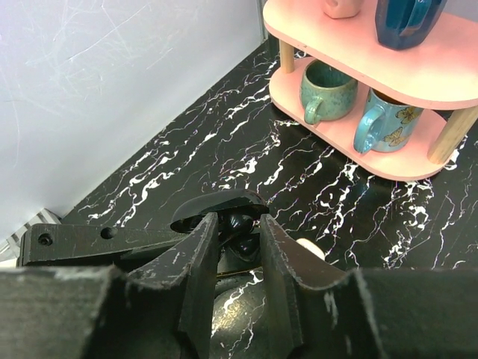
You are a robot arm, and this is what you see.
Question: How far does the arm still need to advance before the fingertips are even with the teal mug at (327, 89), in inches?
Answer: 14 in

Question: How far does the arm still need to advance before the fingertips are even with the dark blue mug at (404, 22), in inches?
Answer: 12 in

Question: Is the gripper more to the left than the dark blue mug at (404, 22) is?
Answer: yep

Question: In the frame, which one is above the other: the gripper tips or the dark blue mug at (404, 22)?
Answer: the dark blue mug at (404, 22)

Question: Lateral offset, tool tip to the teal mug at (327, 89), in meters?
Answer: right 0.15 m

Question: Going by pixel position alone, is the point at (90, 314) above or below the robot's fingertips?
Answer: below

